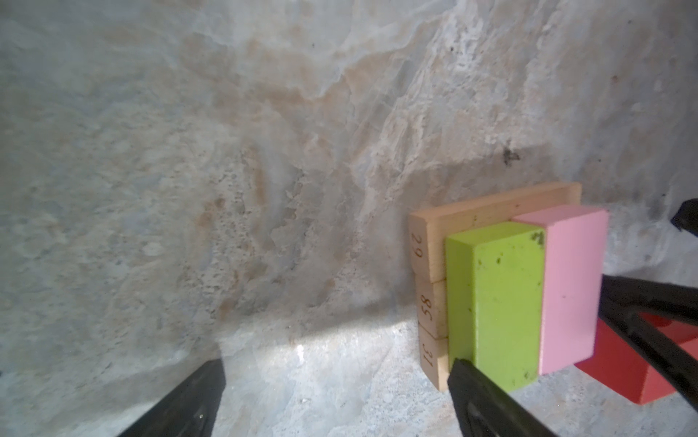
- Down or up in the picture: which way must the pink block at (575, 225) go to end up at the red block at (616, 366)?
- down
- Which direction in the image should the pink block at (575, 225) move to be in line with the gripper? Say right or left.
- left
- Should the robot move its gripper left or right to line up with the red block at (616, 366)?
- right
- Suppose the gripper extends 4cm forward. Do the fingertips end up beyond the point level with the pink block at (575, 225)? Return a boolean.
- true
